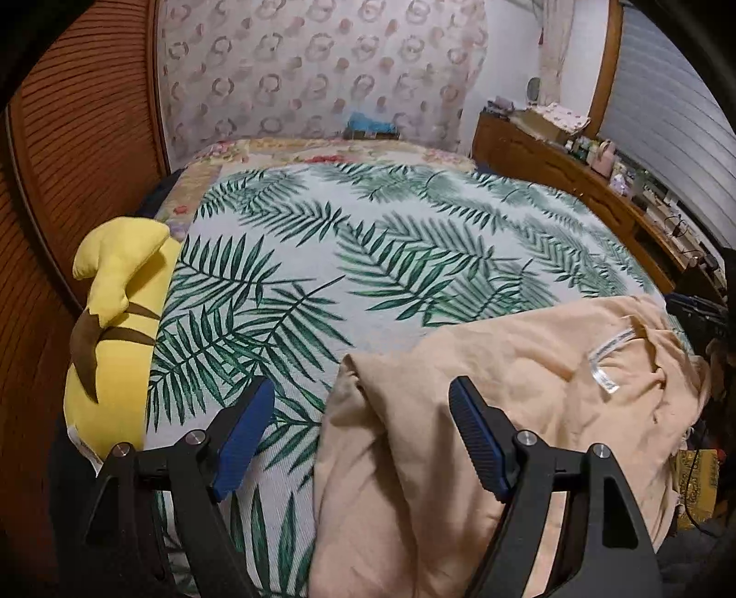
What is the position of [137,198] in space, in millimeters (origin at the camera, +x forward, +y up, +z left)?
(680, 371, 753)

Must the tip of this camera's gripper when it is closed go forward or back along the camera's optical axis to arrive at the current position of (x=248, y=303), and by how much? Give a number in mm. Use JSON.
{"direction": "forward", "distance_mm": 56}

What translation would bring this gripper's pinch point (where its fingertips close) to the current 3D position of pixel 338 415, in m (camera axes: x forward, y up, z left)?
(0.002, -0.018, 0.011)

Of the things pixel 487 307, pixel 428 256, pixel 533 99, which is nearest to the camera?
pixel 487 307

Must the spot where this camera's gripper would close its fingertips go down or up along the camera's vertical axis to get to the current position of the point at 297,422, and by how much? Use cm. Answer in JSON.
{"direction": "down", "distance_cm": 2.6}

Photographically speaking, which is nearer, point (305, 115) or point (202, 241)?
point (202, 241)

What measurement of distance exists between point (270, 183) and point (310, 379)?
25.0cm

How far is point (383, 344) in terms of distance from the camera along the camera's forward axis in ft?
0.587

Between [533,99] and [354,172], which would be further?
[533,99]

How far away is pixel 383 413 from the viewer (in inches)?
4.79

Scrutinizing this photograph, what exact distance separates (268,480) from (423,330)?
0.135m

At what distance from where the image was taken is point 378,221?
10.52 inches

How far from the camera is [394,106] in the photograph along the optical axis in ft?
5.386

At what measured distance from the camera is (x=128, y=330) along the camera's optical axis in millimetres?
244

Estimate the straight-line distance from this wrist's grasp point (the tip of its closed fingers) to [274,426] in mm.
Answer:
54

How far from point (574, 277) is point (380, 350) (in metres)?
0.257

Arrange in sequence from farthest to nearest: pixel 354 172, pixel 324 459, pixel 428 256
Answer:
pixel 354 172 > pixel 428 256 > pixel 324 459

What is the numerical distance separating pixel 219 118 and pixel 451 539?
220.3 centimetres

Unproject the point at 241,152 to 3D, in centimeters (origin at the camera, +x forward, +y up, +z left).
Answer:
(97.7, 65.0, 49.8)

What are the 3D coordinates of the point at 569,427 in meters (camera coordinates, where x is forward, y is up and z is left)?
(0.115, -0.066, -0.115)

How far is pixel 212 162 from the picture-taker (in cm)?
90.0

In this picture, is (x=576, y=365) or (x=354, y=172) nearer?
(x=576, y=365)

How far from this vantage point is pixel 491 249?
26.5 cm

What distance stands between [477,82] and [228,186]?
7.428 feet

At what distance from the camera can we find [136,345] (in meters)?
0.238

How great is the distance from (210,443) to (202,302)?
13.9 cm

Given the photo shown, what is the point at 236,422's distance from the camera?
0.080 m
